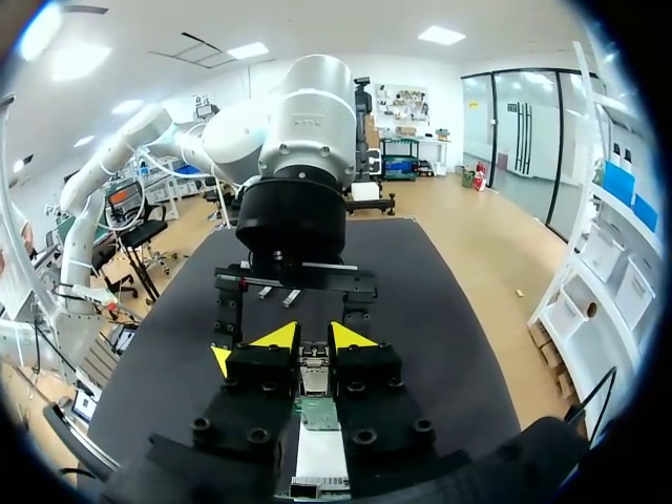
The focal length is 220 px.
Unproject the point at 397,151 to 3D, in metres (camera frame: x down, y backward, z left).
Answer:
(-1.637, -3.504, -1.322)

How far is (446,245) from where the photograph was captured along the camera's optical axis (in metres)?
1.77

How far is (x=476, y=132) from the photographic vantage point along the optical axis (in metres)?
3.04

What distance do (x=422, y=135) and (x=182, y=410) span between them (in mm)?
4403

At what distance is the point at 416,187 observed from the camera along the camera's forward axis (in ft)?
10.22

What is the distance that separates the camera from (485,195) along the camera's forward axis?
2.75 metres

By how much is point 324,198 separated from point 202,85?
179.14 inches

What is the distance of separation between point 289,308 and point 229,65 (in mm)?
4192

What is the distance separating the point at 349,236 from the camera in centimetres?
58.8

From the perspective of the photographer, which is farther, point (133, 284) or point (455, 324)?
point (133, 284)

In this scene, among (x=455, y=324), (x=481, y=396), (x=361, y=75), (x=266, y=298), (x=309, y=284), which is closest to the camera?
(x=309, y=284)

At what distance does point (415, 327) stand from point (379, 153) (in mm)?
3150

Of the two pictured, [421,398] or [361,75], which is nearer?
[421,398]

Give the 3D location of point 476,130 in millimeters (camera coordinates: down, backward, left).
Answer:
(-2153, -3019, -2904)

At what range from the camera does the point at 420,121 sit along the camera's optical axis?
3.26 meters

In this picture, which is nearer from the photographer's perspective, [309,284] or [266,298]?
[309,284]

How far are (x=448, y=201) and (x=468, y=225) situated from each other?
706 mm

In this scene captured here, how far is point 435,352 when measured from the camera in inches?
10.82

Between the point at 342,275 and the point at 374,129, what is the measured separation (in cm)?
331.9

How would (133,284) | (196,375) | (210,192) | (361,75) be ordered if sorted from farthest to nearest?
(361,75) → (210,192) → (133,284) → (196,375)

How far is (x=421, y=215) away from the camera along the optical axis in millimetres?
2294

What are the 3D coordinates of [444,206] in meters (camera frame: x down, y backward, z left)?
(-0.485, -2.470, -1.545)

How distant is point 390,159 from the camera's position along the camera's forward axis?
11.043 feet
